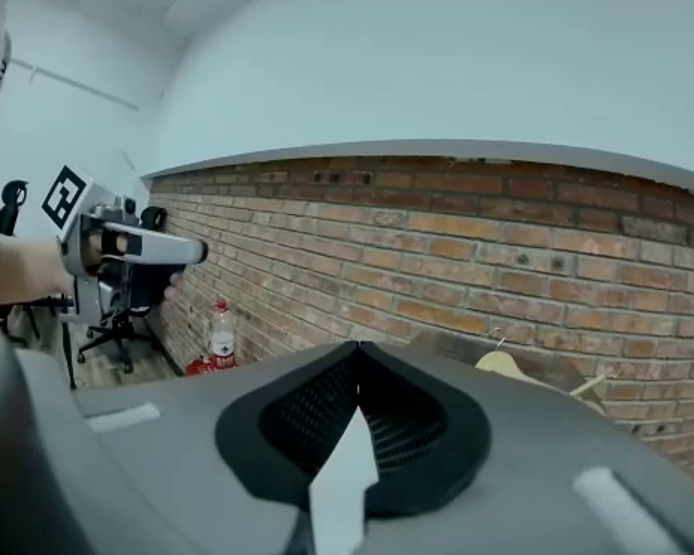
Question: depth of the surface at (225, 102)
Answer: The photo places the surface at (225, 102) at a depth of 32.6 inches.

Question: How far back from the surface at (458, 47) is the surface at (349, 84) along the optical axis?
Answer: The surface at (349, 84) is more remote from the camera than the surface at (458, 47) by 6.2 inches.

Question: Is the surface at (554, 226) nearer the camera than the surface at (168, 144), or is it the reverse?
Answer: Comparing how far the surface at (554, 226) and the surface at (168, 144) are from the camera, the nearer is the surface at (554, 226).

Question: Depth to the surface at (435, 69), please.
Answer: Relative to the camera, the surface at (435, 69) sits at a depth of 14.4 inches.

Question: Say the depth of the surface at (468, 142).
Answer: In this image, the depth of the surface at (468, 142) is roughly 14.7 inches.

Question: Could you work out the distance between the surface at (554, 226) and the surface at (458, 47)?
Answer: The direct distance between the surface at (554, 226) and the surface at (458, 47) works out to 19.6 inches.

